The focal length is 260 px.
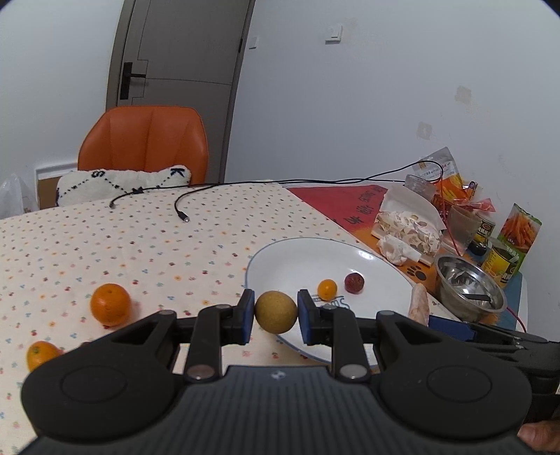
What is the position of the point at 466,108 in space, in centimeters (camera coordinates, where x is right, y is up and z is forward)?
(60.4, 40.3, 59.9)

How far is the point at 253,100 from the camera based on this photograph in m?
1.492

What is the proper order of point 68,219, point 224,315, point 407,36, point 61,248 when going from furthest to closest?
point 407,36
point 68,219
point 61,248
point 224,315

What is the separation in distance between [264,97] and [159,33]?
0.809 m

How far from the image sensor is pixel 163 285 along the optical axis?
275 millimetres

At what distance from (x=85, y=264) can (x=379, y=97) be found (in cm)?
103.5

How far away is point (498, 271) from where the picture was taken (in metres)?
0.361

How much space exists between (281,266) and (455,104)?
0.803 m

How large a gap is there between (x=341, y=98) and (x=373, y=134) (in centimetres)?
23.6

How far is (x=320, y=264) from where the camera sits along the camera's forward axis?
348 mm

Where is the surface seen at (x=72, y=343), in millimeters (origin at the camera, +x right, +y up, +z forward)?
(-195, -104, 172)

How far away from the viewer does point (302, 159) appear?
1.250 meters

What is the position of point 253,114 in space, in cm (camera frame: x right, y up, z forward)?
(-15.3, 74.7, 150.8)

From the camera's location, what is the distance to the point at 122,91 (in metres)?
1.183

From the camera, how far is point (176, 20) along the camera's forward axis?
111.8cm

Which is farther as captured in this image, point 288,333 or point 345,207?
point 345,207

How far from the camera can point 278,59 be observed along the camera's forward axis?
1245mm

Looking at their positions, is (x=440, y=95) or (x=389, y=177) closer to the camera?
(x=440, y=95)

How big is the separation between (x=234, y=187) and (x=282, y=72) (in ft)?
3.385

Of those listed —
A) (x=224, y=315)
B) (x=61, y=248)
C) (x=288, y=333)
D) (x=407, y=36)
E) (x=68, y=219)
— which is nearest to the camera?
(x=224, y=315)

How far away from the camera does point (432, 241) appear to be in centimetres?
41.6

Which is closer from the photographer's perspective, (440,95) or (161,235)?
(161,235)

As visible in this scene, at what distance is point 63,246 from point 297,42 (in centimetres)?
138.8
